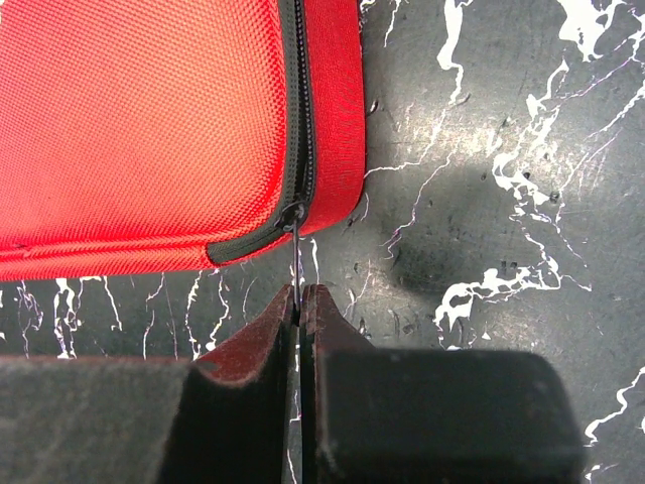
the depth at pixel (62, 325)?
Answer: about 12.5 in
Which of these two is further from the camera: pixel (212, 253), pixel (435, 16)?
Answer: pixel (435, 16)
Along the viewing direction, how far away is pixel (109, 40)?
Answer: about 5.6 in
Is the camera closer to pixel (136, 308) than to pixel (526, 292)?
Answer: no
